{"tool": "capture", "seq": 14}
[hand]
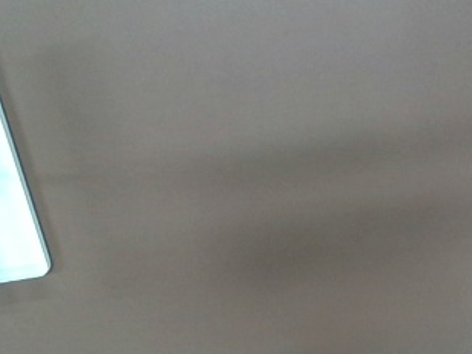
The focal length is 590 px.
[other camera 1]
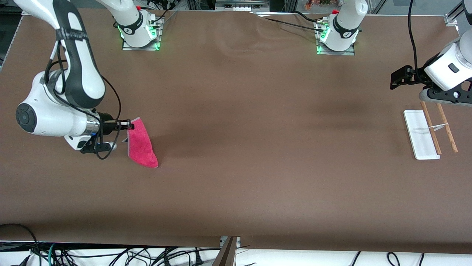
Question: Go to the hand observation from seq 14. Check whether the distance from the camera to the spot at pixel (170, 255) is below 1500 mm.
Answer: yes

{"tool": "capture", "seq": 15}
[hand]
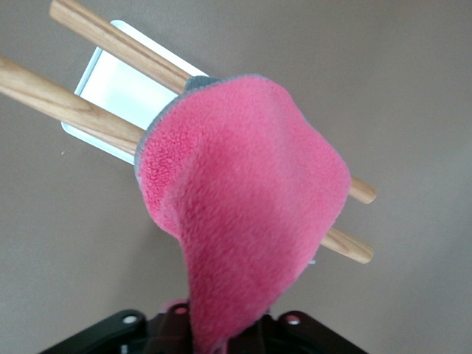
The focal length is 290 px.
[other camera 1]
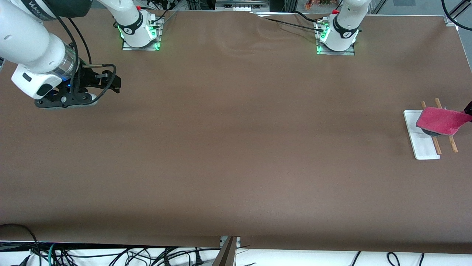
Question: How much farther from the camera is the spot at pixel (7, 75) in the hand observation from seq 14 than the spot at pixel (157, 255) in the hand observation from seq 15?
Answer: 290 mm

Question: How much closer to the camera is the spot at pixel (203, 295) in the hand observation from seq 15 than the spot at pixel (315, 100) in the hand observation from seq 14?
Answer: 451 mm

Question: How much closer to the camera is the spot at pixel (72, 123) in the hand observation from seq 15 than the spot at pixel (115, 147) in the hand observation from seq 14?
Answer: 460 mm

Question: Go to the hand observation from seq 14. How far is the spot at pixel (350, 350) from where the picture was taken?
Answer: 621 mm

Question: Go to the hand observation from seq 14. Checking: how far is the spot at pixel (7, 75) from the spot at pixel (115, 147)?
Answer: 118 mm

